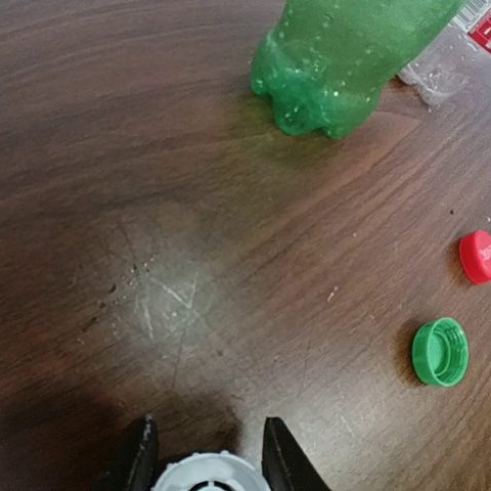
Q: If you were moving the green cap @ (439, 350) instead, would you move it left or right, as the camera sees it, to put it dead centre?
A: Left
Q: If you reflected this image in a mirror held along its side edge, would the reflection show the red cap @ (478, 248) to the left or right of the white cap @ (223, 471)?
A: Left
Q: With y pointing up, when moving the mouse from the red cap @ (478, 248) to the white cap @ (223, 471), is the vertical offset positive or negative?
A: Negative
Q: If a person has spotted the green bottle @ (325, 61), is looking rightward in the picture the right advice for finding the white cap @ (223, 471)?
A: No
Q: Should a gripper that must stay clear of the green bottle @ (325, 61) avoid moving right from the red cap @ (478, 248), as seen by the camera?
A: No
Q: If the centre marker had to be moved to sit on the green cap @ (439, 350), should the marker go right or left?
A: Right
